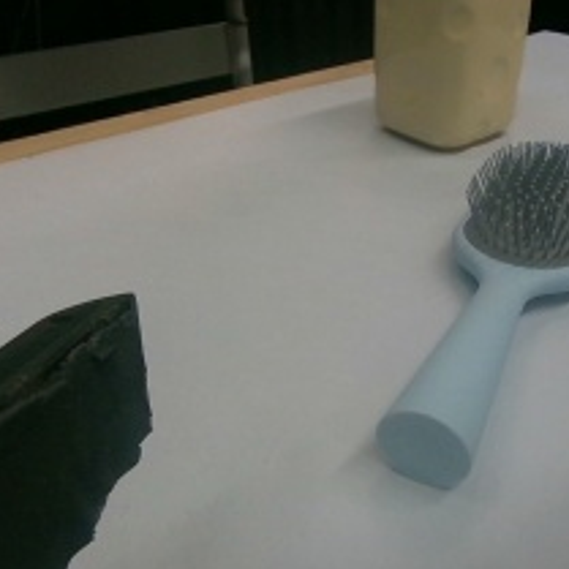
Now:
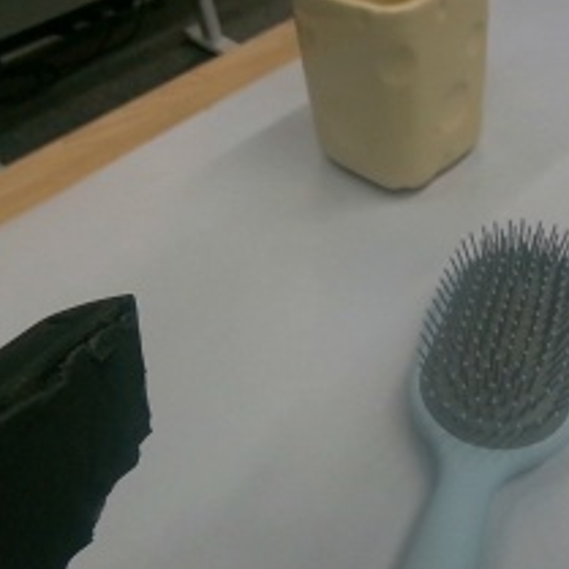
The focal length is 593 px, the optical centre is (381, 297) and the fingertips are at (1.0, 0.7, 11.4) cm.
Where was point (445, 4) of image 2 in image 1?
out of view
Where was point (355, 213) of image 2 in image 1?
[403, 161]
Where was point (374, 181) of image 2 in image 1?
[421, 140]
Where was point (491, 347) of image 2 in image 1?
[526, 205]
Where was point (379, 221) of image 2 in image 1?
[424, 166]
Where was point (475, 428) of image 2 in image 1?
[511, 252]
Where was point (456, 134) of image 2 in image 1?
[494, 107]
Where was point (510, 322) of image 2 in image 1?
[544, 192]
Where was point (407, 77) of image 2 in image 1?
[464, 33]
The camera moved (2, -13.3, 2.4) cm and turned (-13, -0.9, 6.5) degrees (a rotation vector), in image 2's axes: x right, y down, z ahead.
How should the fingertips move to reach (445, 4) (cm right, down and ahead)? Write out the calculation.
Match in image 1: out of view, so can't triangulate
Depth by eye ~ 27.8 cm
Right of the camera ~ 3.0 cm
Down from the camera ~ -13.9 cm
Offset = (right, down, depth) - fingertips = (3.0, -13.9, 27.8) - (1.0, 0.7, 11.4) = (2.0, -14.6, 16.4) cm
Between the fingers? no
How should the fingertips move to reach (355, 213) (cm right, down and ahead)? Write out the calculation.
Match in image 1: (403, 161)
Lens distortion: small
Without the rotation = (403, 161) rotated by (13, 0.9, -6.5) degrees = (390, 7)
Parallax in y = 7 - 213 = -206 px
Pixels from centre = 7 - 297 = -290 px
Depth = (focal length * move down - pixels from centre * move ahead) / parallax = (593 * (-13.3) - (-290) * 2.4) / (-206) = (-7886.9 - (-696)) / (-206) = -7190.9 / (-206) = 34.9 cm
Right of the camera = (x - centre x) * depth / focal length = (355 - 381) * 34.9 / 593 = -1.5 cm
Down from the camera = (y - centre y) * depth / focal length = (213 - 297) * 34.9 / 593 = -4.9 cm
Offset = (right, down, depth) - fingertips = (-1.5, -4.9, 34.9) - (1.0, 0.7, 11.4) = (-2.5, -5.6, 23.5) cm
Between the fingers? no
